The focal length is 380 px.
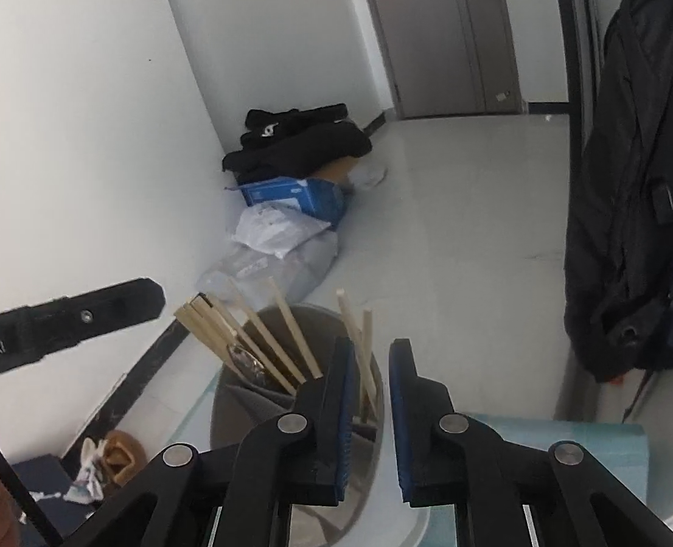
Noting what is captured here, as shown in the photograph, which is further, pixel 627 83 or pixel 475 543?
pixel 627 83

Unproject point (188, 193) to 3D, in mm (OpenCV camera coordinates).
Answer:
(-504, -262, 1185)

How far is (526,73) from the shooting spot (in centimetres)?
179.1

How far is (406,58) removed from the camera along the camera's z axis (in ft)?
6.88

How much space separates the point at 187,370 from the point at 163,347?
132 mm

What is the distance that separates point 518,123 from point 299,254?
1549mm

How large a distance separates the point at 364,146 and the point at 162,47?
88.8 centimetres

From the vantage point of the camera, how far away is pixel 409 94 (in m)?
2.27

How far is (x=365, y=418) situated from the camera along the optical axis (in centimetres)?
16.7

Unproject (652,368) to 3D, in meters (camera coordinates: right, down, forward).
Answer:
(0.367, 0.120, 0.316)

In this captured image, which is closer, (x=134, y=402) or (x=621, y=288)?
(x=621, y=288)

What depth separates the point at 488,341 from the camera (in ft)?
2.78

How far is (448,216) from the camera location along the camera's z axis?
4.321ft

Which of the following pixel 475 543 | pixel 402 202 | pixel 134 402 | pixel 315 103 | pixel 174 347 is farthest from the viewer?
pixel 315 103

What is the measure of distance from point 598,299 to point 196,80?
134.7 cm

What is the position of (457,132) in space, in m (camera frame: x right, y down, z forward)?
(0.688, -0.809, 1.968)

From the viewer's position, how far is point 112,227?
0.96 metres

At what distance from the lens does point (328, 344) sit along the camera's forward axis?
193mm

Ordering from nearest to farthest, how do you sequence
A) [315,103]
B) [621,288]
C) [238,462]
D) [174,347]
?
1. [238,462]
2. [621,288]
3. [174,347]
4. [315,103]

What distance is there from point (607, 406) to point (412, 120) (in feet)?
7.18

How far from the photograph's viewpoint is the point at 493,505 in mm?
53

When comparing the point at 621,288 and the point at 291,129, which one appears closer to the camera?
the point at 621,288

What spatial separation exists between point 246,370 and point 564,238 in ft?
3.71
